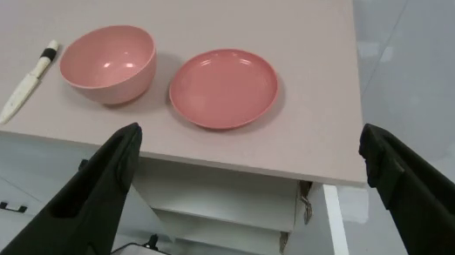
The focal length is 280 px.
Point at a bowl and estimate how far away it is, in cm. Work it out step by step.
Pixel: (108, 63)
Edge pixels: (59, 65), (155, 65)
Size in the image = 155 − 59 = 96 px
True size ≈ 15.0 cm
Distance from the camera = focal length × true size ÷ size in the image = 280 × 15.0 ÷ 96 = 43.8 cm
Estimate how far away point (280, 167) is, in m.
0.37
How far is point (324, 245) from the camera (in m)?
0.38
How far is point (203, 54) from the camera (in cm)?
47.4
